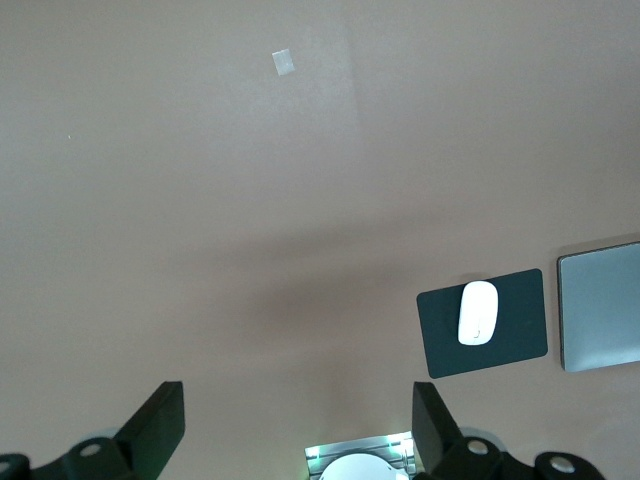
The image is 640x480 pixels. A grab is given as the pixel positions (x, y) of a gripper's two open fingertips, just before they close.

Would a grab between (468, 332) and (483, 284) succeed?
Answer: No

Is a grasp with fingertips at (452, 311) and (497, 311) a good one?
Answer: Yes

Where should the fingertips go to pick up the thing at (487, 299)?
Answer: [[448, 317], [501, 311]]

